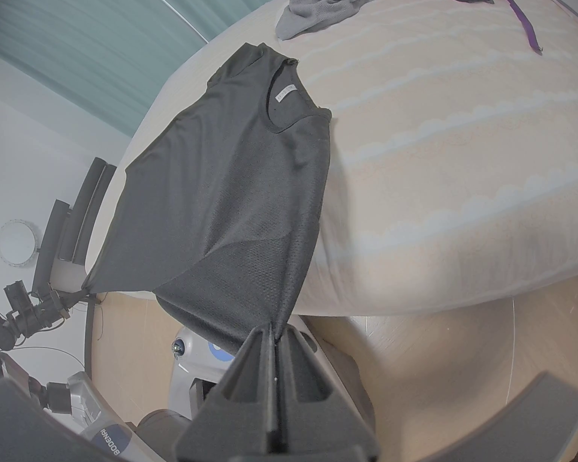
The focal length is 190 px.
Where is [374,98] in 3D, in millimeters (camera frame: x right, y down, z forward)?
(92, -137, 171)

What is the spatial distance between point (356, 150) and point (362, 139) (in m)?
0.014

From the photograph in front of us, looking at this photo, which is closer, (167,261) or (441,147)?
(441,147)

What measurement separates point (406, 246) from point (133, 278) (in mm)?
370

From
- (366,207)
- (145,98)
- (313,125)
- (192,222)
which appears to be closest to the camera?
(366,207)

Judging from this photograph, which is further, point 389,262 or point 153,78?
point 153,78

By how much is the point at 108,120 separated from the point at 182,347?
2.844 m

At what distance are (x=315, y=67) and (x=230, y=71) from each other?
23.3 centimetres

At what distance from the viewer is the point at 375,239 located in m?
0.136

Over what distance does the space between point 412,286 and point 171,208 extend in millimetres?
317

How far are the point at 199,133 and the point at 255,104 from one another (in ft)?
0.415

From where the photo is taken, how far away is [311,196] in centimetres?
15.3

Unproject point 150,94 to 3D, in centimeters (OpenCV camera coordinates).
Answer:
(-140.4, -141.3, 143.7)

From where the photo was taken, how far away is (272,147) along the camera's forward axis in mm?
198

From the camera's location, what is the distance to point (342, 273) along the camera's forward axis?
0.145 m

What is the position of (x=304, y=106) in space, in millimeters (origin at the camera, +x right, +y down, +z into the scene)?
(19, -139, 195)

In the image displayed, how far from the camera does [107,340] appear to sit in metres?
1.189

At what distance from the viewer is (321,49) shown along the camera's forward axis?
23.9cm

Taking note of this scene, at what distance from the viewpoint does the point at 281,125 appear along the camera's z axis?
20.3 centimetres

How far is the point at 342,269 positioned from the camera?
5.70 inches

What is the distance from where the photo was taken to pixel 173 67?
1199mm

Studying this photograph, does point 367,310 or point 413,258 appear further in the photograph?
point 367,310

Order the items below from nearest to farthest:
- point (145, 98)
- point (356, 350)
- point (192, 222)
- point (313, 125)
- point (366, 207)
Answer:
point (366, 207)
point (313, 125)
point (192, 222)
point (356, 350)
point (145, 98)
